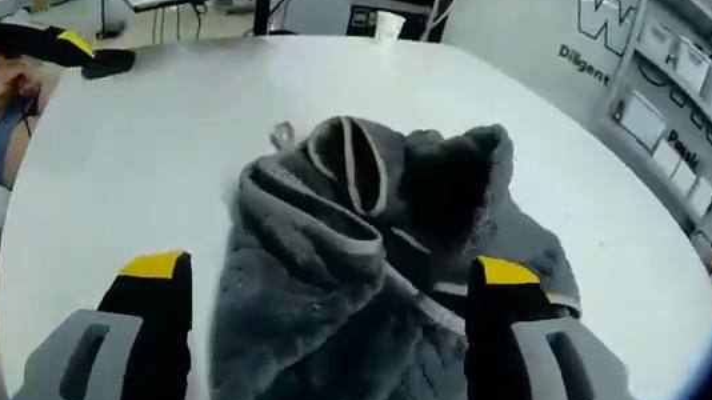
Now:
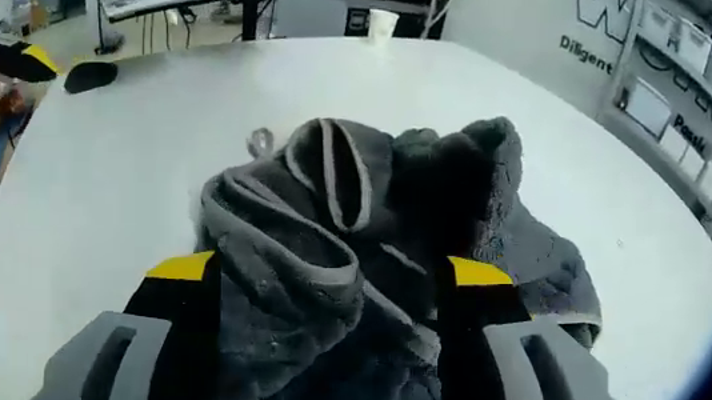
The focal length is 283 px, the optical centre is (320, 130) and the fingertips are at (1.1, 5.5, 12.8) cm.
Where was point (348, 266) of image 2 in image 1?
[375, 240]
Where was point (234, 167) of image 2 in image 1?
[265, 156]
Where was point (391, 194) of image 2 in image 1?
[402, 186]
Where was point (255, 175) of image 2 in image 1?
[283, 164]
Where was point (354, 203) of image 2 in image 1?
[372, 191]
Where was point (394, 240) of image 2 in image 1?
[404, 225]
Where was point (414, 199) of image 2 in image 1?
[422, 191]
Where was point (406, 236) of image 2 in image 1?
[414, 222]
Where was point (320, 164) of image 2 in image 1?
[341, 156]
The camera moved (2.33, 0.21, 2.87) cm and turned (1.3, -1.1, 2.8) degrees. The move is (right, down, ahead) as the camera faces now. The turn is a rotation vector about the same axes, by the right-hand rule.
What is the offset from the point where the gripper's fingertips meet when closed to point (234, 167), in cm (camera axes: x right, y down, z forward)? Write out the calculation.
Match in image 1: (265, 156)
Lens distortion: too large to triangulate
Depth: about 22.0 cm
Right of the camera: about -7.0 cm
Down from the camera: about 3.0 cm
From the fingertips = (right, down, depth) - fingertips = (-7.0, 3.0, 22.0) - (1.1, 5.5, 12.8) = (-8.1, -2.5, 9.2) cm
Would closing now pinch that exact spot? no
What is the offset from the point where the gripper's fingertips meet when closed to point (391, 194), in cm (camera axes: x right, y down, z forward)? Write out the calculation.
Match in image 1: (402, 186)
Lens distortion: too large to triangulate
Depth: about 17.3 cm
Right of the camera: about 4.5 cm
Down from the camera: about 4.0 cm
From the fingertips = (right, down, depth) - fingertips = (4.5, 4.0, 17.3) - (1.1, 5.5, 12.8) = (3.4, -1.5, 4.5) cm
Would closing now pinch that exact spot? no
